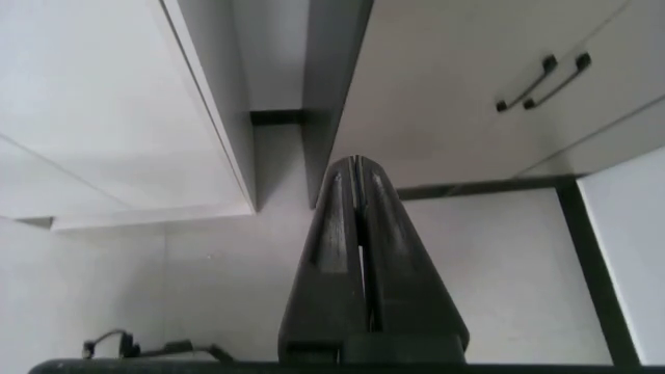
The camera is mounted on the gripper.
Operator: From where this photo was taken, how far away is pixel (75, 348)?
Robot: About 82 cm.
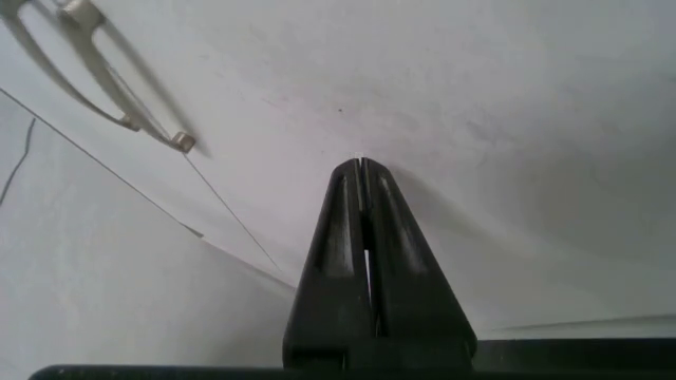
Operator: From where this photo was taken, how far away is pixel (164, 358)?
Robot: About 72 cm.
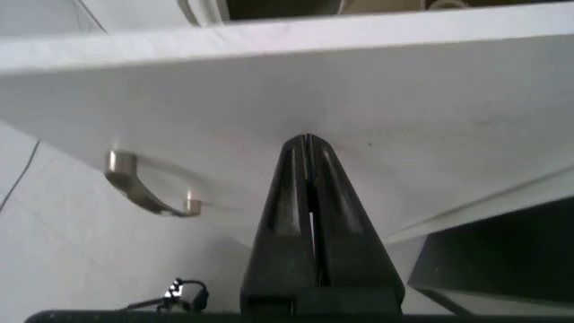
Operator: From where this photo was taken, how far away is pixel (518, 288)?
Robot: About 44 cm.
